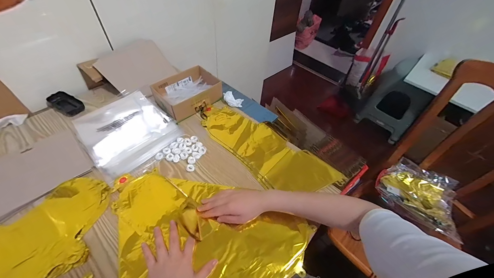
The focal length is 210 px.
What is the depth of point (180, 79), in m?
0.636
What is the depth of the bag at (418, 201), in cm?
83.2
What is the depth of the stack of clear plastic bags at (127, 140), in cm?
59.1
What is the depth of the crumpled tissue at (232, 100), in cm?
70.8
